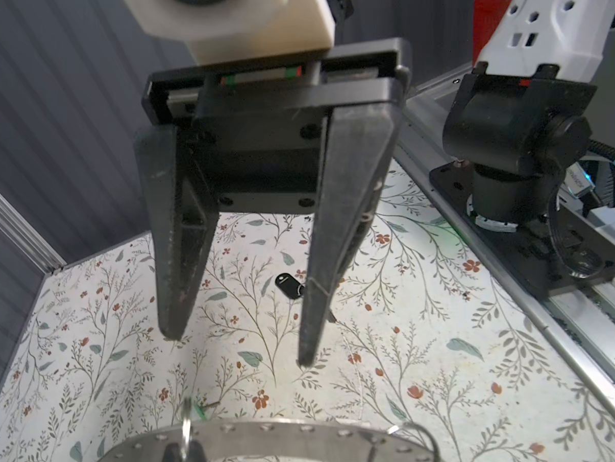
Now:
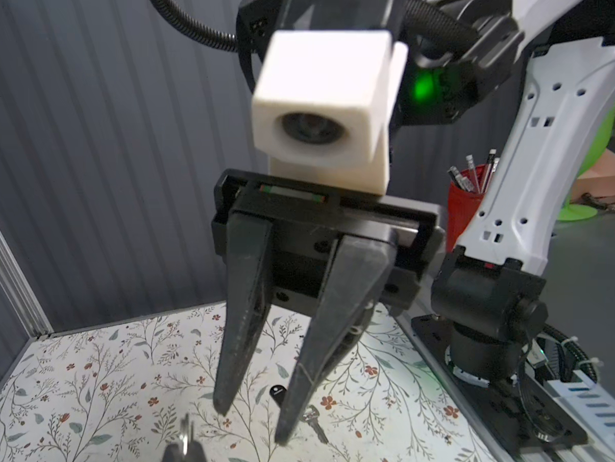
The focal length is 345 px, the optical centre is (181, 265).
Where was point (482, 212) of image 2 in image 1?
[514, 8]
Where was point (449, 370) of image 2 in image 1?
[472, 221]
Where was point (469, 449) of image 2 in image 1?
[490, 302]
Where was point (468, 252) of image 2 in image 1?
[491, 69]
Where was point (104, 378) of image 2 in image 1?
[115, 299]
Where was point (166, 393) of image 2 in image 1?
hidden
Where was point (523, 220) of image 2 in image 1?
[568, 5]
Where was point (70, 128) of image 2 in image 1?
[13, 38]
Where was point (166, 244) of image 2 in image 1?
hidden
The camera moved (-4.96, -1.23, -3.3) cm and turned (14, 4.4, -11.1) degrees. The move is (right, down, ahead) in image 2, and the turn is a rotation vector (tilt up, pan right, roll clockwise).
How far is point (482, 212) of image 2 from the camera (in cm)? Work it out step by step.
Match in image 1: (514, 8)
Lens distortion: small, but non-square pixels can throw off triangulation
Depth by eye ≈ 35.7 cm
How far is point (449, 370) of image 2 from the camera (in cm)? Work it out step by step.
Match in image 1: (472, 221)
Lens distortion: small, but non-square pixels can throw off triangulation
Depth by eye ≈ 42.4 cm
